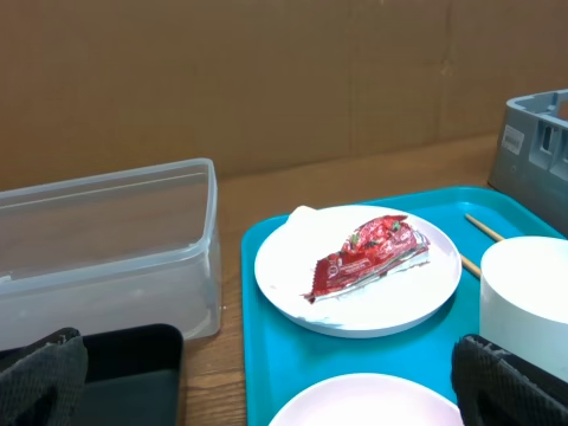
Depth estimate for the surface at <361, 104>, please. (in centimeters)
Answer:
approx. 59.4 cm
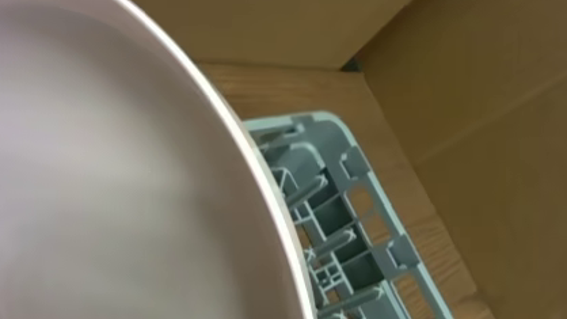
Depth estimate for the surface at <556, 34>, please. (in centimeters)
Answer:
approx. 47.8 cm
